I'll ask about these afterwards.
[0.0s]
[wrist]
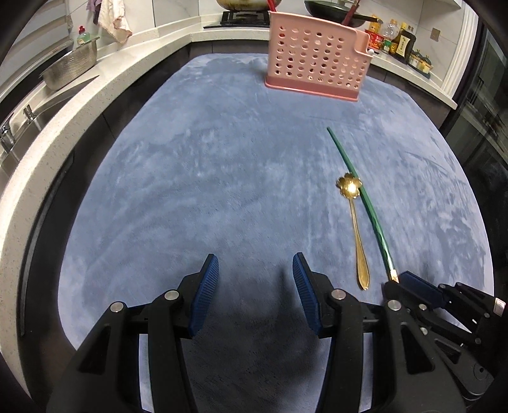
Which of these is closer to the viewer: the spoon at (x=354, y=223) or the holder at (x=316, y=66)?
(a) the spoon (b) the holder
(a) the spoon
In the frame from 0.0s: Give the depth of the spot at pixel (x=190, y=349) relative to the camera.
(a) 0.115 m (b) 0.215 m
(a) 0.115 m
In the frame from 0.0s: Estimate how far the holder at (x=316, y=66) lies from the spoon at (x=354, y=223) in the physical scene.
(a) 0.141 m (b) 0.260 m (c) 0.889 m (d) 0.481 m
(b) 0.260 m
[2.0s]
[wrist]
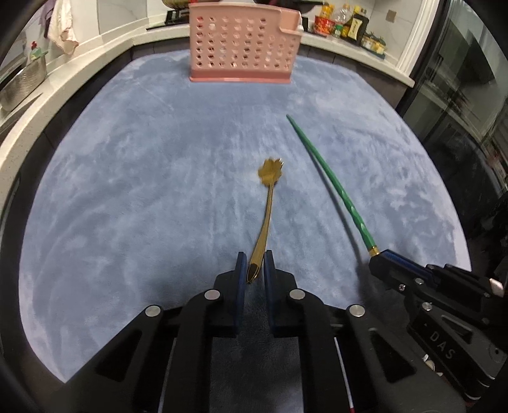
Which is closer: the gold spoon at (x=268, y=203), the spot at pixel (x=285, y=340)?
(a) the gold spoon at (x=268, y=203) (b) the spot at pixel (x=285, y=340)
(b) the spot at pixel (x=285, y=340)
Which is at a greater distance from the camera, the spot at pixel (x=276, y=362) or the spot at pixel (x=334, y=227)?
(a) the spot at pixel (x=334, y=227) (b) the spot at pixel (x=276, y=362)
(a) the spot at pixel (x=334, y=227)
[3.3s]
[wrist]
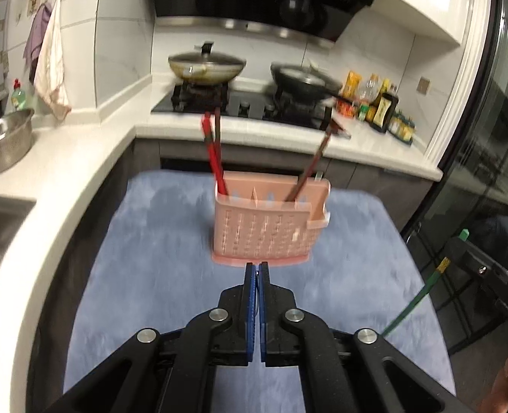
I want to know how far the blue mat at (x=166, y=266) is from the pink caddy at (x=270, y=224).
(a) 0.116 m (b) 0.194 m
(b) 0.194 m
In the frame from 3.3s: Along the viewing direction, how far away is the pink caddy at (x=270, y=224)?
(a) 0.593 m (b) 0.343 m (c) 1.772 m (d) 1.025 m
(b) 0.343 m
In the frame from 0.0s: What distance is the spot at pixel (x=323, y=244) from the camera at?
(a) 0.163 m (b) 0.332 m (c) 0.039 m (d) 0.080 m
(a) 0.163 m
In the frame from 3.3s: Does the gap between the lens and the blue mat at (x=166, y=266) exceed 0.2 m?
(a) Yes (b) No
(a) Yes
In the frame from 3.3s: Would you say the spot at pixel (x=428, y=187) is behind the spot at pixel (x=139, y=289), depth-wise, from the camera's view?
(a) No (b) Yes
(b) Yes
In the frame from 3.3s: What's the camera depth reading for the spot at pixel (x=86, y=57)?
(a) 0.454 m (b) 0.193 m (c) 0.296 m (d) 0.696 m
(a) 0.454 m
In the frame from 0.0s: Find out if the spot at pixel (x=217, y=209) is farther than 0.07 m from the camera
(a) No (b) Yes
(b) Yes
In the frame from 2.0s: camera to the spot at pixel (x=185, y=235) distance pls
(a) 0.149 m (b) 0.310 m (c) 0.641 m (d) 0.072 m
(a) 0.149 m
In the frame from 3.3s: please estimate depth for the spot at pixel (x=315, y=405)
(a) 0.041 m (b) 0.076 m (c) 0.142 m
(a) 0.041 m
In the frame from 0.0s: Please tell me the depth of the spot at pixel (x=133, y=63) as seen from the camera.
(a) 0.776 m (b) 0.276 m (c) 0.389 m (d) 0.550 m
(b) 0.276 m
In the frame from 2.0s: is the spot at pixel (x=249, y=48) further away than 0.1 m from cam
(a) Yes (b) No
(a) Yes
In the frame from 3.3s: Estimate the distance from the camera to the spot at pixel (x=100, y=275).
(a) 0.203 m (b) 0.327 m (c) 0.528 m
(b) 0.327 m
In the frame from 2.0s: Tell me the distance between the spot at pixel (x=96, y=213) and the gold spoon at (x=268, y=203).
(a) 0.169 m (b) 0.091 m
(a) 0.169 m
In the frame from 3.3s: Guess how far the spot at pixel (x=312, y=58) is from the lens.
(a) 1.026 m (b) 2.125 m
(a) 1.026 m
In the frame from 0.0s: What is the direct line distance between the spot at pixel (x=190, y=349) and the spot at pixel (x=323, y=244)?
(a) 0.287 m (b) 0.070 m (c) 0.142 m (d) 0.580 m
(c) 0.142 m
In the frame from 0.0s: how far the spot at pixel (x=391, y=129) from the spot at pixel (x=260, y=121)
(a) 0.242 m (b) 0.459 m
(a) 0.242 m
